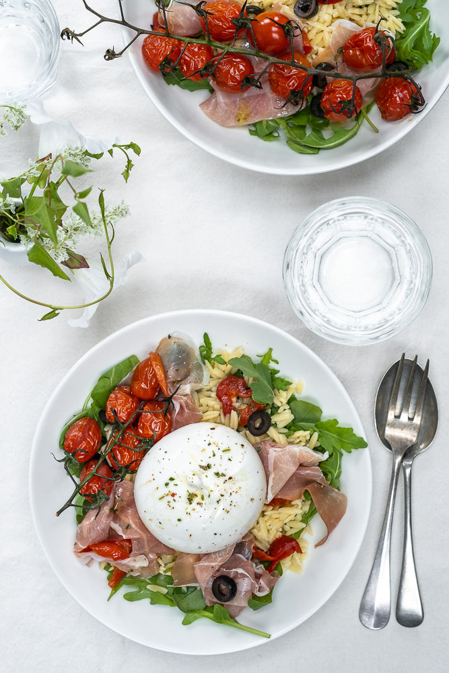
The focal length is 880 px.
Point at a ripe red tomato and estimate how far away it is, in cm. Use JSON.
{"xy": [368, 50], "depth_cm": 55.7}
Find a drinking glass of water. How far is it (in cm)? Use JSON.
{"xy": [357, 270], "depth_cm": 58.6}
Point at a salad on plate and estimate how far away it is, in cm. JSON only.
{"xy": [200, 478], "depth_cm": 57.4}
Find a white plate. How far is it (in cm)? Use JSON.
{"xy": [167, 617], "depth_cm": 61.4}
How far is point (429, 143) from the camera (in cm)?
61.6
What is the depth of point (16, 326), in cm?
63.8
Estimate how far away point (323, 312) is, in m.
0.59
